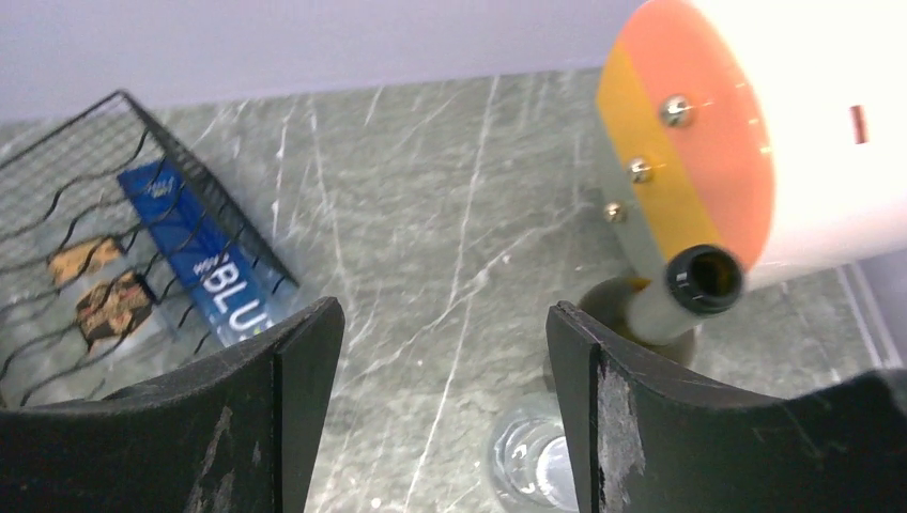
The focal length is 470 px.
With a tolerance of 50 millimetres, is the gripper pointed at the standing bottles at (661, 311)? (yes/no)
No
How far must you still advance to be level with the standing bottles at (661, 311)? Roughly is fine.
Close to 32 millimetres.
